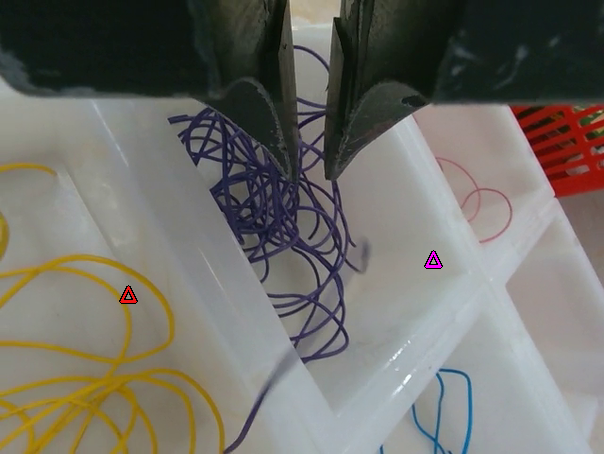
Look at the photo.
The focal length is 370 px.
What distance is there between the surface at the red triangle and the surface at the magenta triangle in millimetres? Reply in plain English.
A straight line from the surface at the red triangle to the surface at the magenta triangle would be 141mm long.
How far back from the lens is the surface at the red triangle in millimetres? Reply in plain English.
Looking through the camera, the surface at the red triangle is about 163mm away.
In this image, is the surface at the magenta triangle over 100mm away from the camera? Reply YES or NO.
YES.
